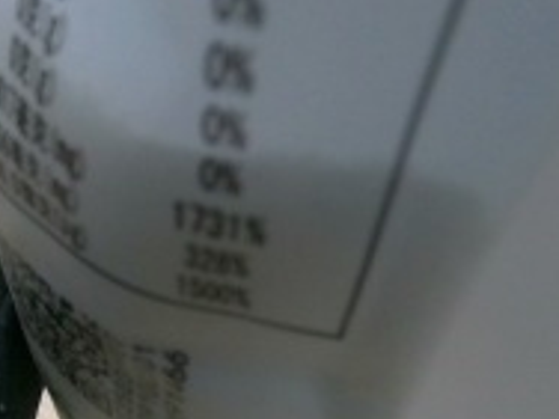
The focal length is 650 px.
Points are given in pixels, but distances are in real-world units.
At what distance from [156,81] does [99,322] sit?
0.084ft

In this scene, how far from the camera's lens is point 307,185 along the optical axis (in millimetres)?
44

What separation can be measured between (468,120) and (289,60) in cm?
1.1

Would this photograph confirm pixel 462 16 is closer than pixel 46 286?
Yes

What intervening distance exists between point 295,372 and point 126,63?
30mm

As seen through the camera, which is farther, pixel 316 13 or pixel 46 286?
pixel 46 286

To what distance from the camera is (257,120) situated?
0.139 feet

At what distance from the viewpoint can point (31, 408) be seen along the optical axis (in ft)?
0.27

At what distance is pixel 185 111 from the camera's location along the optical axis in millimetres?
42

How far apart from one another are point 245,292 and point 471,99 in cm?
2.1

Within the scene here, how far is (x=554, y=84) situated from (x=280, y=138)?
16 millimetres

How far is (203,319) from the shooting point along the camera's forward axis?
0.05m

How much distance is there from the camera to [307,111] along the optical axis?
1.64 inches

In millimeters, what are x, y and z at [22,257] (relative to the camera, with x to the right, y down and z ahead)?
(-25, 5, 59)

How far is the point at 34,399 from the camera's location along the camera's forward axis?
0.08m

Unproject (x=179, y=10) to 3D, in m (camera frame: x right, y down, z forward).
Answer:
(-0.006, -0.012, 0.039)

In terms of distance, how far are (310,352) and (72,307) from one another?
0.02m

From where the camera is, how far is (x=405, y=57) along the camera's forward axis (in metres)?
0.04

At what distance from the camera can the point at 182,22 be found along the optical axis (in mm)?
40

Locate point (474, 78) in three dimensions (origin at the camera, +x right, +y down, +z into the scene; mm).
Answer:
(11, -7, 39)
